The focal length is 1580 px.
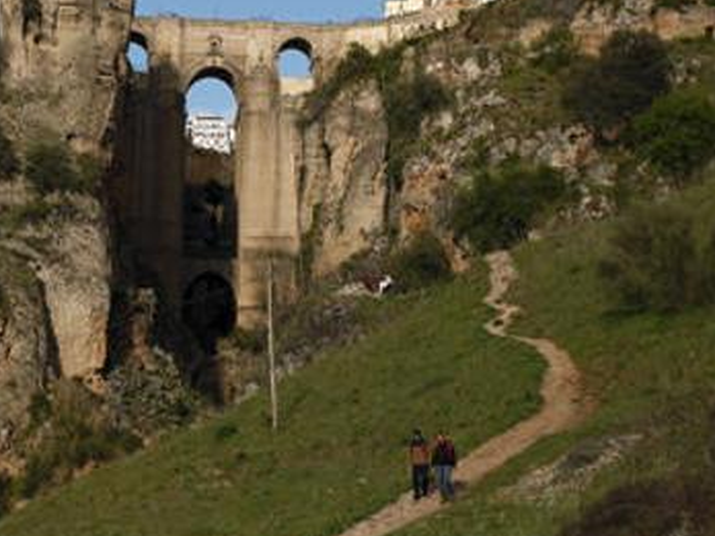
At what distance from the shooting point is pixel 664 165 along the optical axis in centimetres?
5812

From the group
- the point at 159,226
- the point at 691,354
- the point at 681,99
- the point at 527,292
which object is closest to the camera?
the point at 691,354

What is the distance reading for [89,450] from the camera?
4939 centimetres

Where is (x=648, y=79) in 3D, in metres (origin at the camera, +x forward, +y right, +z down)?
(62.80, 11.40, -7.45)

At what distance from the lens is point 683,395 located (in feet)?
87.8

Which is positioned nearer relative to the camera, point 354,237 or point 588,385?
point 588,385

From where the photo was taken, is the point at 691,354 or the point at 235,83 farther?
the point at 235,83

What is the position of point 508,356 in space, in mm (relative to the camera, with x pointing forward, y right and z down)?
(34472, 3244, 1903)

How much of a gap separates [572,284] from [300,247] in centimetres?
3274

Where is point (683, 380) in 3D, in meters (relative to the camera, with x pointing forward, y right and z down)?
(28.41, 5.73, 1.99)

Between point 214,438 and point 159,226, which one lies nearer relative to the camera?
point 214,438

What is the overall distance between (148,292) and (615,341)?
94.9ft

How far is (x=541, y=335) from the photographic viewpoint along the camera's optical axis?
36538 mm

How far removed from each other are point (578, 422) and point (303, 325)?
1163 inches

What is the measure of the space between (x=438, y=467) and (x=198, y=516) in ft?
17.5

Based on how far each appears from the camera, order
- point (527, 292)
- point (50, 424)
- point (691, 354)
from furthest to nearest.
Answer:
point (50, 424), point (527, 292), point (691, 354)

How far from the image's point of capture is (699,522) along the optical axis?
1684 cm

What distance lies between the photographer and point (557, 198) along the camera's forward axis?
58.5m

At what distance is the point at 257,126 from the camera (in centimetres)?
7506

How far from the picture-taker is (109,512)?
31379 mm

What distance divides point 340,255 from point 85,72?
574 inches

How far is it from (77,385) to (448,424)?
24.8 meters

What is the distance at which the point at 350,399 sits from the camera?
115ft
